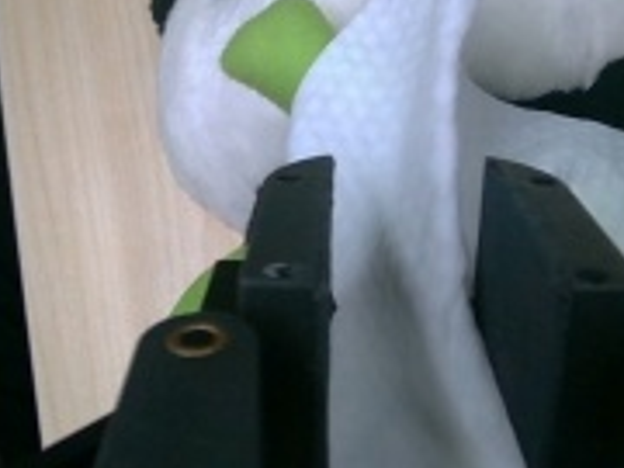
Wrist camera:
(1) Measure how far the green leaf at [282, 50] and point [123, 247] are from each other.
Solution: 5.5 in
(2) Would you say the green leaf at [282, 50] or the white wipe at [403, 178] is farther from the camera?
Solution: the green leaf
(3) What's the range from the camera to point [348, 185]?
Solution: 4.4 in
(4) What's the distance from my viewpoint to point [57, 261]?
Solution: 10.4 in
(5) Give an estimate of the distance between point [348, 185] and the white wipe at [403, 178].
Solution: 0.4 in
(6) Pick the farther one: point [604, 1] or point [452, 296].
Solution: point [604, 1]
(7) How far does the camera sit from point [123, 247]?
Solution: 10.3 in
